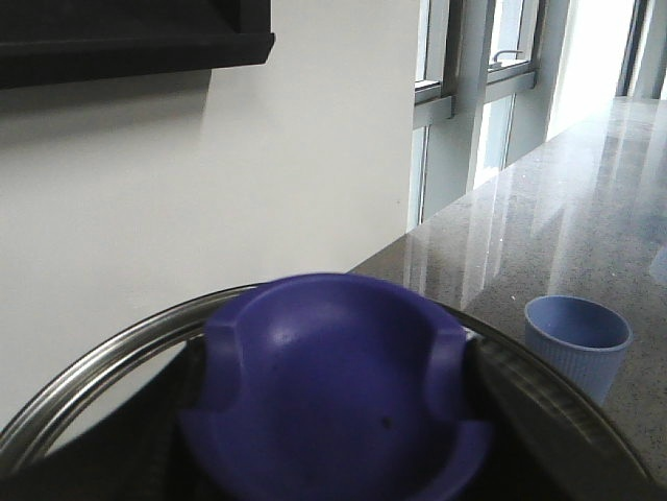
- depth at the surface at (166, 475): 82 mm.
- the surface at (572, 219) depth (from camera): 864 mm.
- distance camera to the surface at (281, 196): 546 mm.
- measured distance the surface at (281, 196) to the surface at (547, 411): 473 mm.
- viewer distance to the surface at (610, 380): 420 mm.
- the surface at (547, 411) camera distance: 86 mm.
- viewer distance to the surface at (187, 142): 428 mm.
